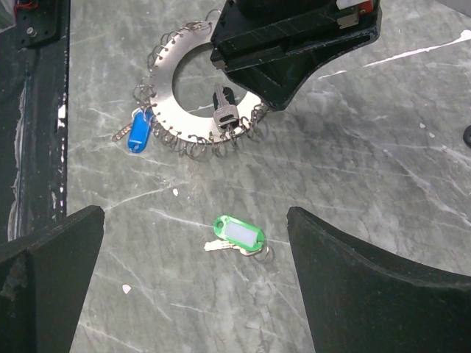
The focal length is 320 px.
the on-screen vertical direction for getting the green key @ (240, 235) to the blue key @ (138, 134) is up
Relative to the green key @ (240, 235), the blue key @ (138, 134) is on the left in the image.
